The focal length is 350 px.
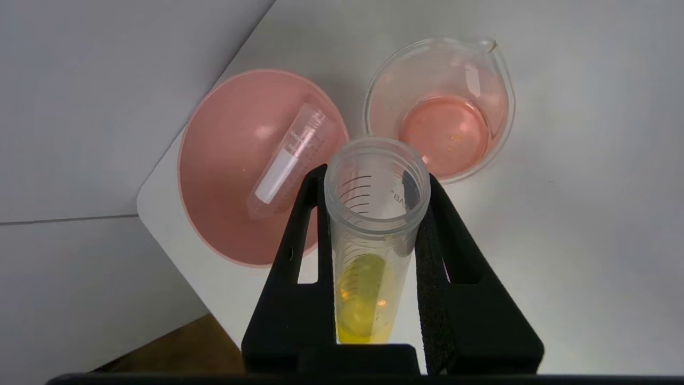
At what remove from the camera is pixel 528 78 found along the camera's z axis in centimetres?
26.9

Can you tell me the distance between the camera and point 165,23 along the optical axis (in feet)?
0.908

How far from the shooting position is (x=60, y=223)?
0.339 meters

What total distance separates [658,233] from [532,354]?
0.261 meters

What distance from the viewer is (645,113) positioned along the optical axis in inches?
9.62

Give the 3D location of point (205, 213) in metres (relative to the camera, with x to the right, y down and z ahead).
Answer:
(-0.112, 0.020, 0.289)

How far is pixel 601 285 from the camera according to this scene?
0.252m

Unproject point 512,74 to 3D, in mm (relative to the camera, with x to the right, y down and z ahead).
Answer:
(139, -92, 273)

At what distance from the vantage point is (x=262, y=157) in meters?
0.329

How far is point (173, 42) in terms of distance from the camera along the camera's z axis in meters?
0.295

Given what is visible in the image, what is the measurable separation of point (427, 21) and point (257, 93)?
15.8 centimetres

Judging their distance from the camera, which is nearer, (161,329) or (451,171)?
(451,171)

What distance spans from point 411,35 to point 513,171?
0.145 meters

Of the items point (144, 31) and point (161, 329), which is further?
point (161, 329)

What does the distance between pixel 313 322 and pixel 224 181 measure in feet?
0.868

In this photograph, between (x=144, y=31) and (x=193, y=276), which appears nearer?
(x=144, y=31)

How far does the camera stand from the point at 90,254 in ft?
1.330
